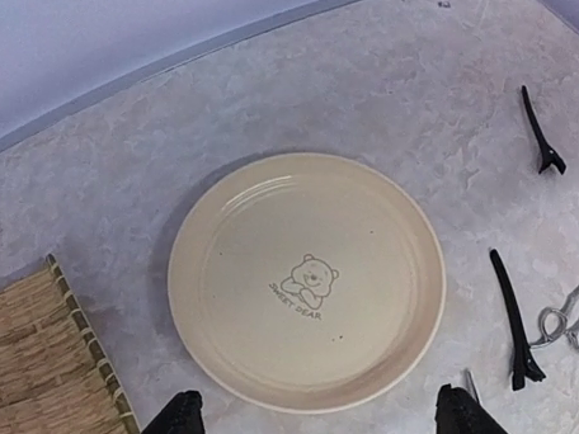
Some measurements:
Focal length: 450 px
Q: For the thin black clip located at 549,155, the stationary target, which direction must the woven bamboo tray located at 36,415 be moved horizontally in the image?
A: right
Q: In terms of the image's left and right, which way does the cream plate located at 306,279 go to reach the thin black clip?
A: right
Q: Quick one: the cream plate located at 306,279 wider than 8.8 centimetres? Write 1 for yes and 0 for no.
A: 1
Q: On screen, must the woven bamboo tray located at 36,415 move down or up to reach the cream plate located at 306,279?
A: up
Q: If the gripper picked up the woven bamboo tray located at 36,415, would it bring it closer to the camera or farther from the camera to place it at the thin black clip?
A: farther
